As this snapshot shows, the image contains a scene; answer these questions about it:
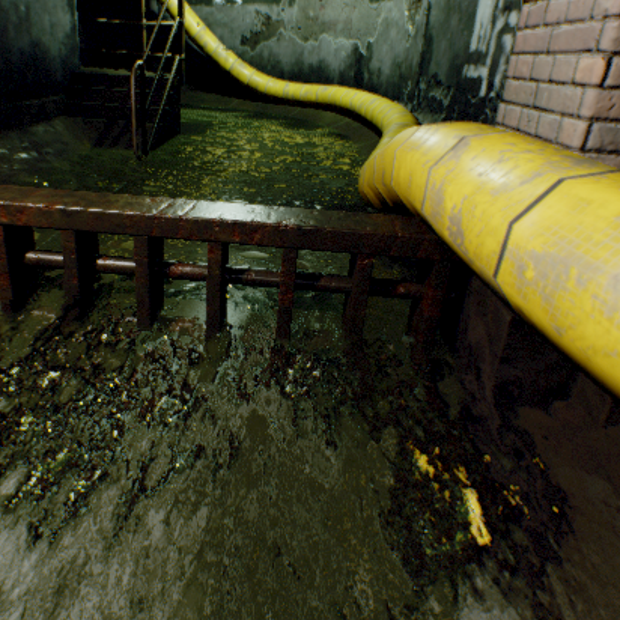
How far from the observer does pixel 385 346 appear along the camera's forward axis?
2.20m

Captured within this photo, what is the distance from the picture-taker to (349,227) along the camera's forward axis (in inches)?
73.5

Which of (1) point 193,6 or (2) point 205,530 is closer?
(2) point 205,530

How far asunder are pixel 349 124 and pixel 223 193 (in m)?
4.07

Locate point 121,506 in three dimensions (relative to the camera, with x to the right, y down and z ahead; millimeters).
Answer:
(-603, 607, 1561)

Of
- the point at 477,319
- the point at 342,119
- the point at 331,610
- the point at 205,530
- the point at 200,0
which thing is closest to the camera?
the point at 331,610

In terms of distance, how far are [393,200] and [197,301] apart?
122cm

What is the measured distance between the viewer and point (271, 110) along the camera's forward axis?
9.57m

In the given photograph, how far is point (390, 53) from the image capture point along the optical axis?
7282 millimetres

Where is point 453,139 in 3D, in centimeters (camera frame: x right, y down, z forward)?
(48, -59, 163)

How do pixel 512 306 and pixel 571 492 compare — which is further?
pixel 571 492

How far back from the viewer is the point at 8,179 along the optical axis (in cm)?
370

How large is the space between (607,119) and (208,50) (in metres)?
9.58

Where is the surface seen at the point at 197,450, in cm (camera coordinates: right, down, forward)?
(-42, 50, 180)

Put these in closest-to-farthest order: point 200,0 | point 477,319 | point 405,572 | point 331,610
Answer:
point 331,610 < point 405,572 < point 477,319 < point 200,0

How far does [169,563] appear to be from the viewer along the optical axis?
56.4 inches

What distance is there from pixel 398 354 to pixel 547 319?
113 cm

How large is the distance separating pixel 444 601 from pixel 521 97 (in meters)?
1.70

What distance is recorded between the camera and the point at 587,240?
103cm

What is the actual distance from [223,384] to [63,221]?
955 millimetres

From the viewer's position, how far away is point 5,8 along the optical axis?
13.8ft

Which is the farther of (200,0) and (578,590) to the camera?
(200,0)

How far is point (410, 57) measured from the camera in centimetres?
649
